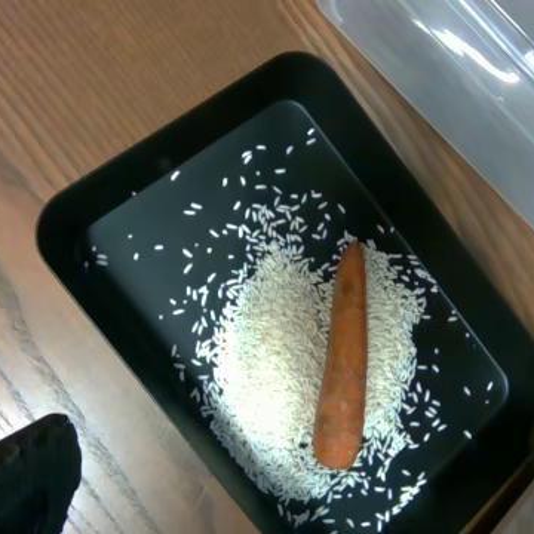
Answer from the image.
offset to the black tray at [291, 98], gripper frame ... Left by 0.008 meters, up by 0.034 meters, forward by 0.250 meters.
